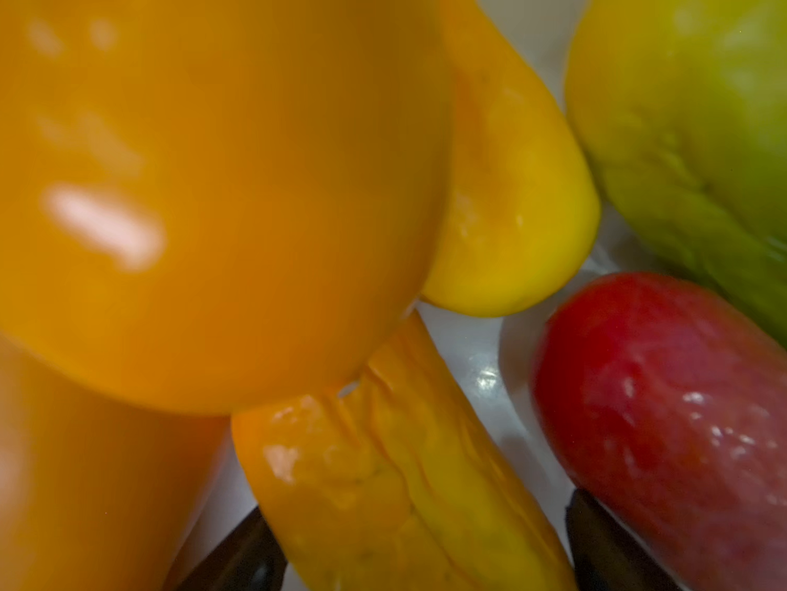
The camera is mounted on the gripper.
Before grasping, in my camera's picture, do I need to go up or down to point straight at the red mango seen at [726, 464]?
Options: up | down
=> up
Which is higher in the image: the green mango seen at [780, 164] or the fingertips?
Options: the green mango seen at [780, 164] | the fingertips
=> the green mango seen at [780, 164]
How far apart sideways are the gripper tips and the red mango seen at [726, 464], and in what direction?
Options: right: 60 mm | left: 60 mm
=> right: 60 mm
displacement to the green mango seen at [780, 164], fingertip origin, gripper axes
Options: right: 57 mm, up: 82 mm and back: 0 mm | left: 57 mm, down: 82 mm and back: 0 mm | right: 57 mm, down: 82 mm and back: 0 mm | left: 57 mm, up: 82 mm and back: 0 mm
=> right: 57 mm, up: 82 mm and back: 0 mm
